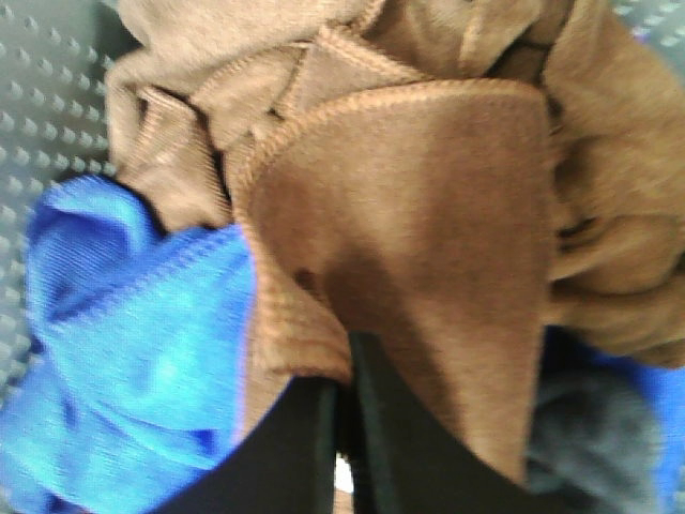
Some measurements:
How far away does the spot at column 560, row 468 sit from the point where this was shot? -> Roughly 184 millimetres from the viewpoint.
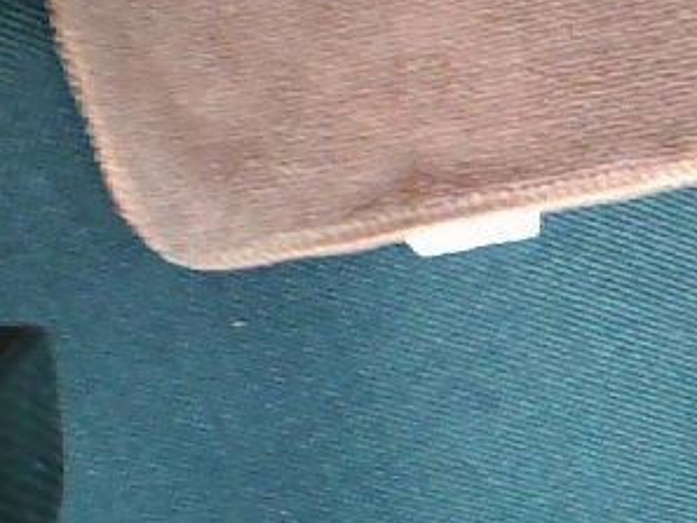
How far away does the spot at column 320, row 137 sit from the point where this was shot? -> Roughly 245 millimetres from the viewpoint.
